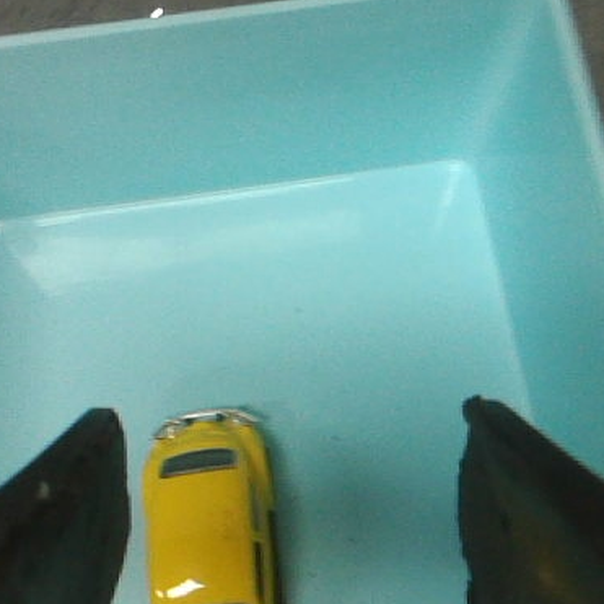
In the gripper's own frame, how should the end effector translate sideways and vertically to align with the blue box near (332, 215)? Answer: right by 2.1 centimeters, down by 2.5 centimeters
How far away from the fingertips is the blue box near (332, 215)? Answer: 23.2 centimeters
